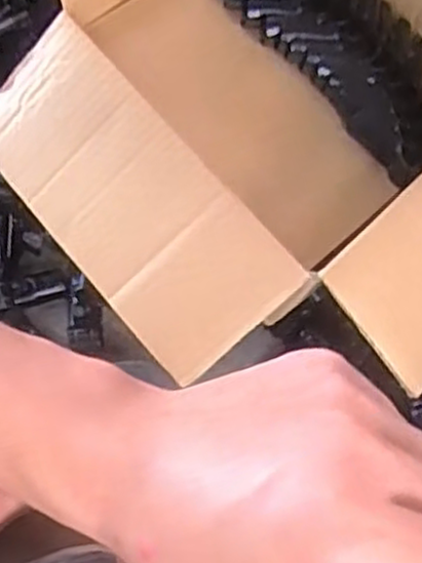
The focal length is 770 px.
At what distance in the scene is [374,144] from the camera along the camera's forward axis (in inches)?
27.96

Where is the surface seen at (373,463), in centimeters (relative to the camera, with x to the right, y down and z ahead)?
(4.7, 5.3, 22.6)

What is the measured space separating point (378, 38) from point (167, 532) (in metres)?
0.60

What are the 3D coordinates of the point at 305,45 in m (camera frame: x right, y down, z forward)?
(0.085, -0.216, 0.727)

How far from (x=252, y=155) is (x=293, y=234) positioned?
0.08 m

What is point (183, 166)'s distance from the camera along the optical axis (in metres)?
0.62

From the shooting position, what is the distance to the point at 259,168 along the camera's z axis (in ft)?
2.21

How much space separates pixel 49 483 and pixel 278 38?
573 millimetres

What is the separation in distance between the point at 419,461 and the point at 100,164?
45.2 centimetres

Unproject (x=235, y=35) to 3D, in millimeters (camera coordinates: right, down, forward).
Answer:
(21, -230, 735)

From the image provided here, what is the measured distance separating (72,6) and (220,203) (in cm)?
23.1

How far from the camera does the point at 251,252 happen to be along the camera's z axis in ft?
2.00

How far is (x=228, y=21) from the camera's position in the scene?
2.421ft

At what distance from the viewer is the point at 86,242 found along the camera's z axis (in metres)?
0.64

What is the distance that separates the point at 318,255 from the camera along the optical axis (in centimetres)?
66.6

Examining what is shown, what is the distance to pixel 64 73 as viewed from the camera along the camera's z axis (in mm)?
639

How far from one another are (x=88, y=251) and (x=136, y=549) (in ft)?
1.38

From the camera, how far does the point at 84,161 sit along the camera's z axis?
638mm
